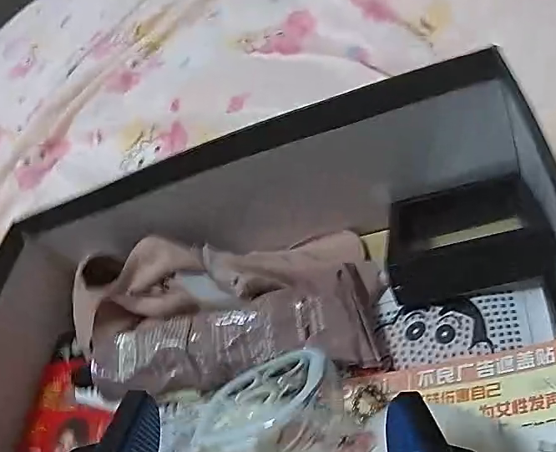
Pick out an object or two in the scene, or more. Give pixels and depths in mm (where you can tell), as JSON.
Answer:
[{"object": "blurred clear phone case", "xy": [269, 406]}, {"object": "black box", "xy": [545, 166], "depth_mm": 152}]

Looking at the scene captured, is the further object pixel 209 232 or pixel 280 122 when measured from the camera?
pixel 209 232

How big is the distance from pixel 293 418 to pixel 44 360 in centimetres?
20.1

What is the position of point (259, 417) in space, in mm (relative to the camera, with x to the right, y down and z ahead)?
(-6, 63, 161)

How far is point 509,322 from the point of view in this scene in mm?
182

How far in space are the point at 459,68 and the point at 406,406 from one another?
0.149 m

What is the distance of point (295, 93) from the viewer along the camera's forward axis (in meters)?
0.391

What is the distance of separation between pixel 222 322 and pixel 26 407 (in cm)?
15.2

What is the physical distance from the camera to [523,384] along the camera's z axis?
16.0cm

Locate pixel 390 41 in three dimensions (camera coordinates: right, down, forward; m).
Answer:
(0.083, -0.138, 0.360)

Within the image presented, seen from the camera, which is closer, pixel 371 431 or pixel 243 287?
pixel 371 431

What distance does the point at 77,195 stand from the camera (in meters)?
0.278

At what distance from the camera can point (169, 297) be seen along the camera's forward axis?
0.252 meters

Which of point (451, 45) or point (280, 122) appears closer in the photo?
point (280, 122)

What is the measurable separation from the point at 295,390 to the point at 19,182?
0.493 metres

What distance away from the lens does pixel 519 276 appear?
185 mm

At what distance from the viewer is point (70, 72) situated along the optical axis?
68.9 centimetres

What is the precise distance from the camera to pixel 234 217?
0.878 ft
